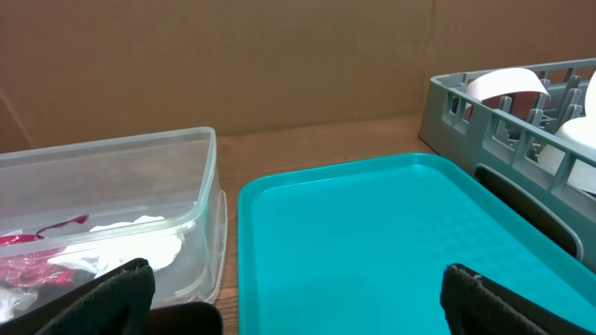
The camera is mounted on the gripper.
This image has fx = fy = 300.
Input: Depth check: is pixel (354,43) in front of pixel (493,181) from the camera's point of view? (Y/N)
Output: N
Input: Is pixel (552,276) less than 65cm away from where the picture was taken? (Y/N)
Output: Y
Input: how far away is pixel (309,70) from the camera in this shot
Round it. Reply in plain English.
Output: Roughly 57cm from the viewpoint.
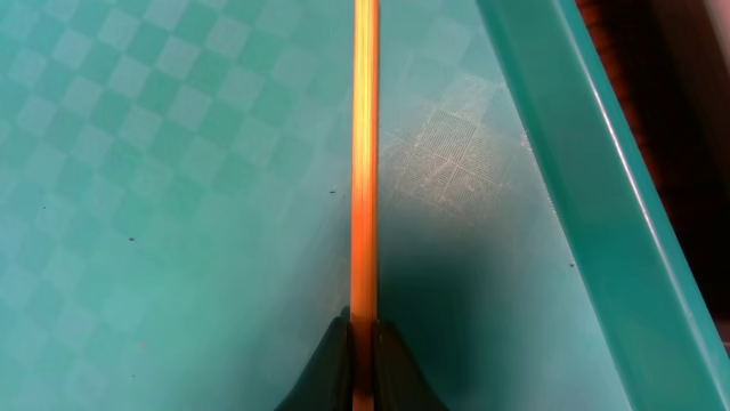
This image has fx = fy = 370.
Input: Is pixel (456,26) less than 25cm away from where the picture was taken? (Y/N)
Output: Y
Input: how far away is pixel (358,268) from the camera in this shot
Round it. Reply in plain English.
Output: Roughly 10cm from the viewpoint.
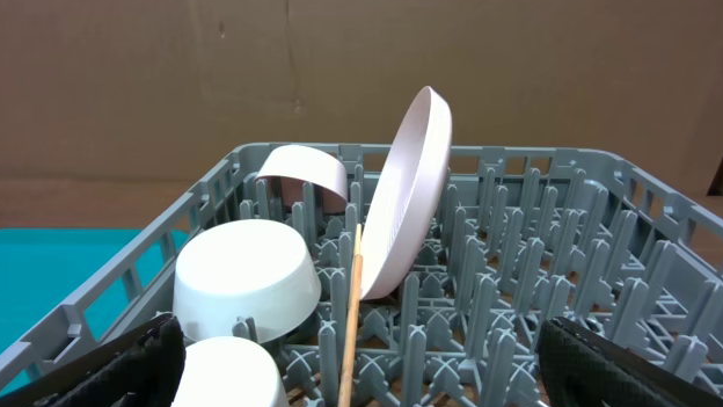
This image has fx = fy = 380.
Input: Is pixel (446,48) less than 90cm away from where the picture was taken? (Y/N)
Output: Y
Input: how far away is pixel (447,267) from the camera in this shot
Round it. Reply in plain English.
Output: Roughly 39cm from the viewpoint.
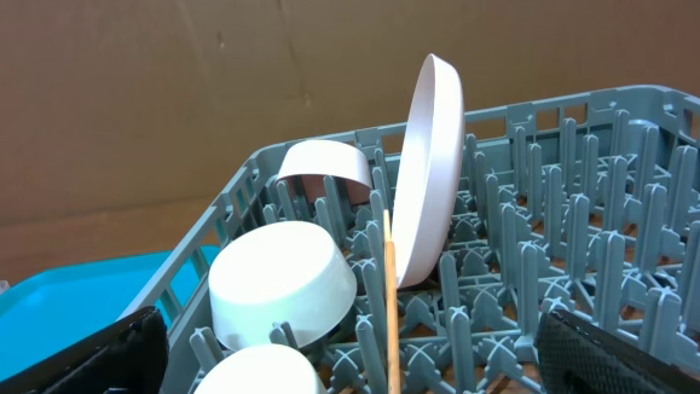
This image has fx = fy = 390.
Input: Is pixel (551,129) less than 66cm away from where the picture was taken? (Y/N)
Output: Y
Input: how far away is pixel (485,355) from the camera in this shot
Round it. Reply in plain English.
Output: Roughly 27cm from the viewpoint.
